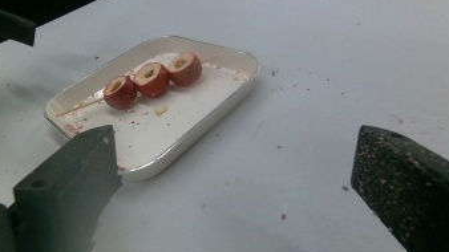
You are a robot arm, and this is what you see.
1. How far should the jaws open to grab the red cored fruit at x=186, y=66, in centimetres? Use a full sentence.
A gripper closing on the red cored fruit at x=186, y=66 needs an opening of about 2.8 cm.
